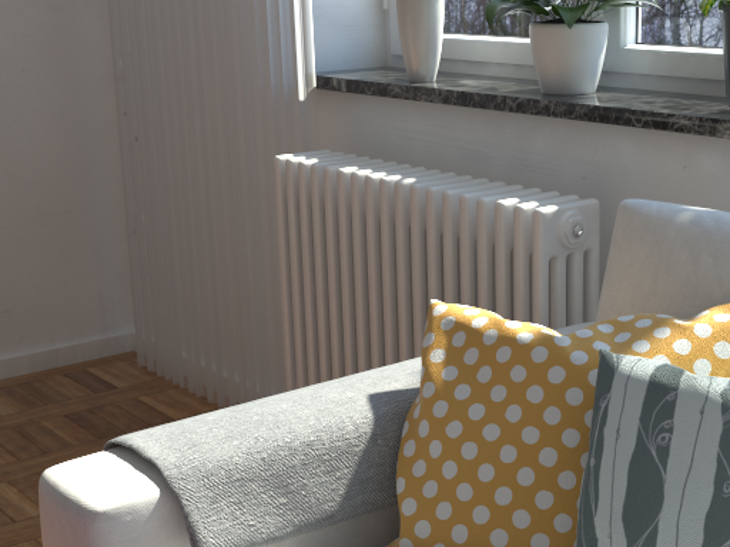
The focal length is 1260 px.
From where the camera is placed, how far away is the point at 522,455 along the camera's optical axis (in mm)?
1535

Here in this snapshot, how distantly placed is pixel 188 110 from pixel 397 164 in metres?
0.92

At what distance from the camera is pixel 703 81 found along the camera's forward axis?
233cm

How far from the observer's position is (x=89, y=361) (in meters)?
4.01

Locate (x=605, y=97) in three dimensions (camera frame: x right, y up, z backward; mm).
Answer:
(448, 329, -2329)

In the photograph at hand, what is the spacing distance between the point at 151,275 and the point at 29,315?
44 cm

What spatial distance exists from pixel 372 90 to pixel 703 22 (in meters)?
0.76

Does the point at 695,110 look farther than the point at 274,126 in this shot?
No

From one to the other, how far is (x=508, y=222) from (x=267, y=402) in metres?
0.66

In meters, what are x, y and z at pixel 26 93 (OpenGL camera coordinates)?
(-0.98, 0.52, -3.78)

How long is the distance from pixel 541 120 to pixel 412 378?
793mm

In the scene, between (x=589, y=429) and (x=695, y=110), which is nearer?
(x=589, y=429)

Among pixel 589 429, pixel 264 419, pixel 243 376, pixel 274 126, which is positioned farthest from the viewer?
pixel 243 376

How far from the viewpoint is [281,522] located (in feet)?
5.14

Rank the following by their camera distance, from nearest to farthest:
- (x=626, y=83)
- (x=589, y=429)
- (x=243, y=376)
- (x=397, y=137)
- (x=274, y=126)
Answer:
(x=589, y=429)
(x=626, y=83)
(x=397, y=137)
(x=274, y=126)
(x=243, y=376)

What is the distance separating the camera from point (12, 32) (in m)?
3.72

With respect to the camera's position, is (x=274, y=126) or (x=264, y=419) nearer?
(x=264, y=419)

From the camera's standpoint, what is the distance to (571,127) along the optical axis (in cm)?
232

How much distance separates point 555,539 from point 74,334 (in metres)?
2.74

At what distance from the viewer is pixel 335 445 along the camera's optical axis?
5.32ft

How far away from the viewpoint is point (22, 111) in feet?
12.4

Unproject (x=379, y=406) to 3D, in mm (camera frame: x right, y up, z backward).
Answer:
(21, -177, -1692)

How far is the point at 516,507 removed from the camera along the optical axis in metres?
1.52
